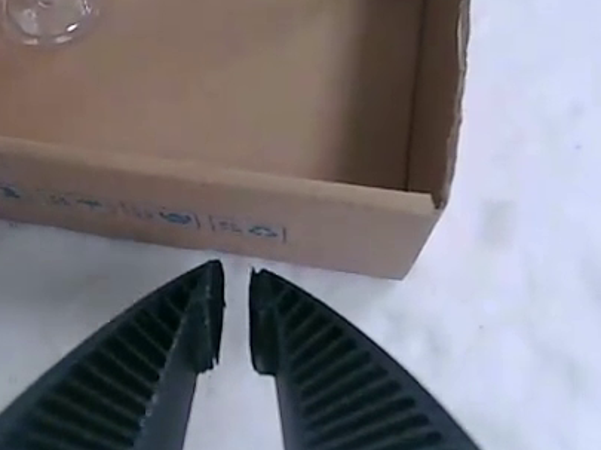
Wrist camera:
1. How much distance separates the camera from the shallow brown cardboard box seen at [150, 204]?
Around 17.4 cm.
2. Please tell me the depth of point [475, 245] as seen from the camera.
About 20.9 cm.
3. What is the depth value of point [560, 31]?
24.3 cm or so.
